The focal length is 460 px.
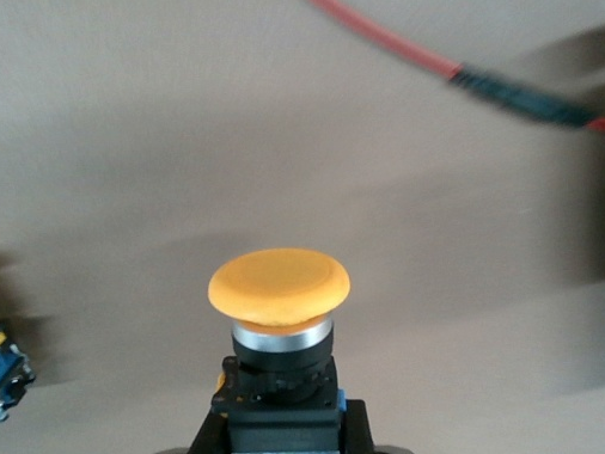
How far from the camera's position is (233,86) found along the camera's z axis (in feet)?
0.63

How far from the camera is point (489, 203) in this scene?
0.21 m

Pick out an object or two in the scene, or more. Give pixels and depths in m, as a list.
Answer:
- yellow-capped button (281,288): 0.121 m

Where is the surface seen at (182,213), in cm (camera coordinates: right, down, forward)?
(-5.4, -0.6, 21.2)

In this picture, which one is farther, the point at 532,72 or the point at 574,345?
the point at 574,345

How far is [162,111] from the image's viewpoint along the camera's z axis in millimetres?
196

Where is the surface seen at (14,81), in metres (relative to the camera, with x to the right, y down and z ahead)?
(-0.115, -0.058, 0.191)

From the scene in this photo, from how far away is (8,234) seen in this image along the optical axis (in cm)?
21.7

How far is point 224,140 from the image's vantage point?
0.20 meters

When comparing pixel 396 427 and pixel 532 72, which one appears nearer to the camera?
pixel 532 72

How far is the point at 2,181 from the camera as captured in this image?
207 mm

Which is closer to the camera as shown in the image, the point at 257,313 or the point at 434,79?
the point at 257,313

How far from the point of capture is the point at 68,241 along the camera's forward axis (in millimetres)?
218

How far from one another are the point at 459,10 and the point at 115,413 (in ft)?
0.86

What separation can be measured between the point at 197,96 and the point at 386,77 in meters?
0.08

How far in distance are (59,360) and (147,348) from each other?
0.05m

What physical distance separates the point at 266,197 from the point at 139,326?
9.6cm

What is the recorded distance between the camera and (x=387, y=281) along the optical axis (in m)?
0.23
